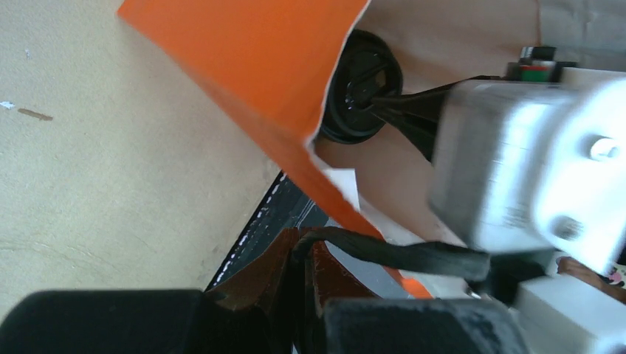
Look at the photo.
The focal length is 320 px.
Q1. camera to the spot at pixel (119, 187) distance pls
A1. 27.2 cm

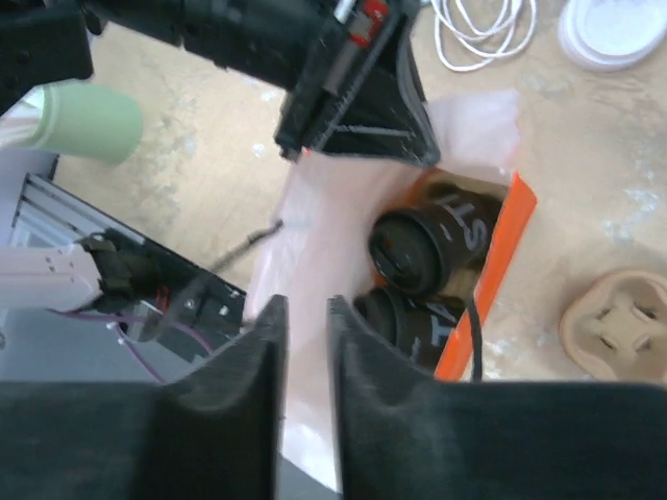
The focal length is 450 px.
Q2. camera to the spot at pixel (456, 75) distance pls
A2. 50.5 cm

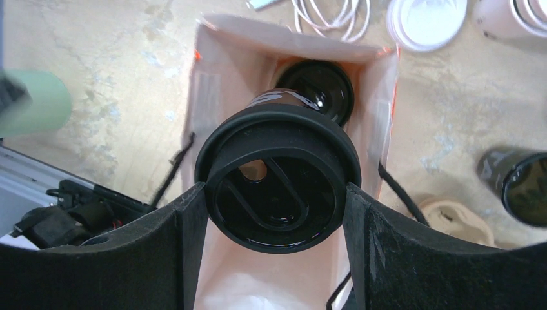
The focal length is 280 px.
Q3. camera to the spot at pixel (474, 233) distance pls
A3. 37.9 cm

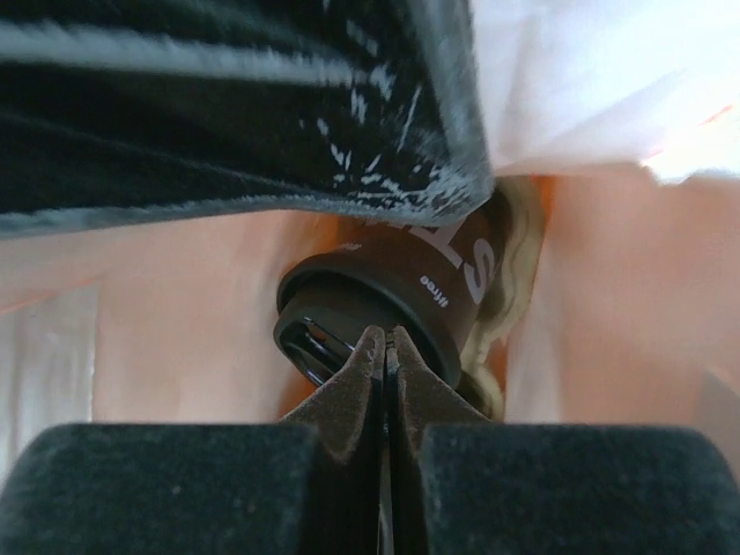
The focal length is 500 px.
Q4. camera to the spot at pixel (269, 371) distance pls
A4. 34.2 cm

